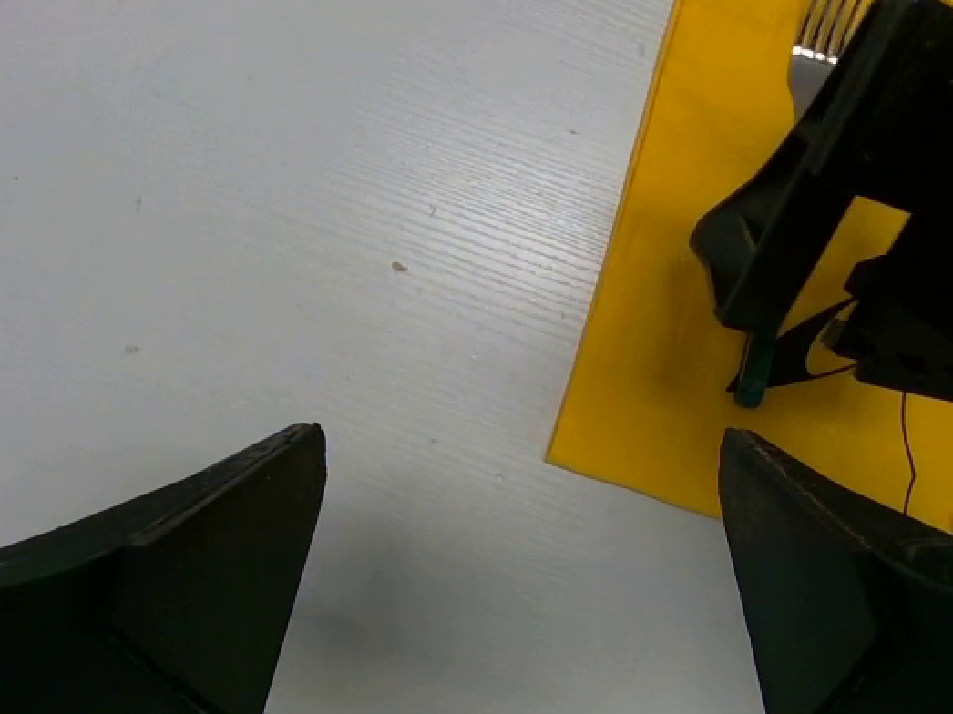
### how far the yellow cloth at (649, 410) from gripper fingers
The fingertips are 0.191 meters from the yellow cloth.

